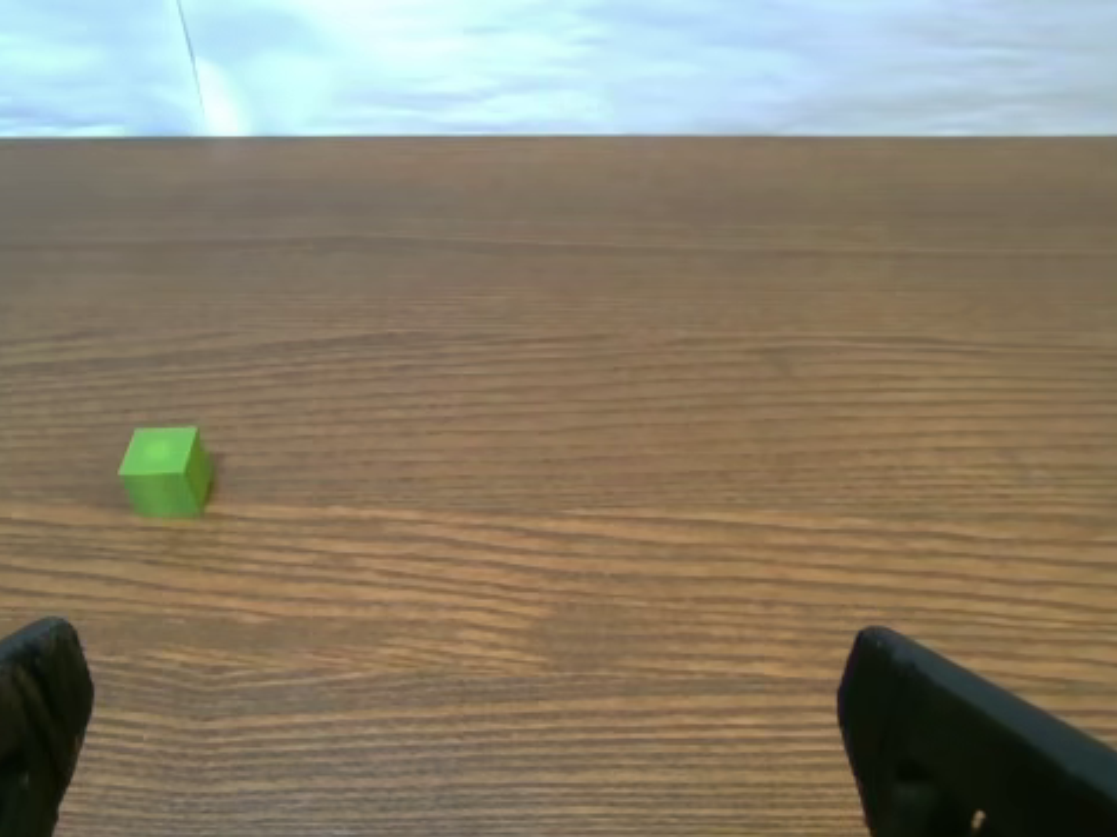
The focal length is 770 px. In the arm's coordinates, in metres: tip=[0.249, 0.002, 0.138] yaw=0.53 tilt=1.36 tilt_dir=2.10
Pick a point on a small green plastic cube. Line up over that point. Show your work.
Small green plastic cube: at (168, 466)
Going straight down, the gripper lands: below the picture
Gap right in the picture: about -0.123 m
Gap up in the picture: about 0.167 m
Picture right, in the arm's axes = (cos(yaw), sin(yaw)) = (cos(0.53), sin(0.53)) = (0.863, 0.506)
Picture up, in the arm's axes = (-sin(yaw), cos(yaw)) = (-0.506, 0.863)
Move = gap right * picture right + gap up * picture up = -0.123 * (0.863, 0.506) + 0.167 * (-0.506, 0.863) = (-0.191, 0.082) m
Goal = tip + move = (0.249, 0.002) + (-0.191, 0.082) = (0.058, 0.084) m
Distance to move = sqrt((-0.191)^2 + 0.082^2) = 0.208 m
Lined up before the move (within 0.02 m)? 0.208 >= 0.02, so no
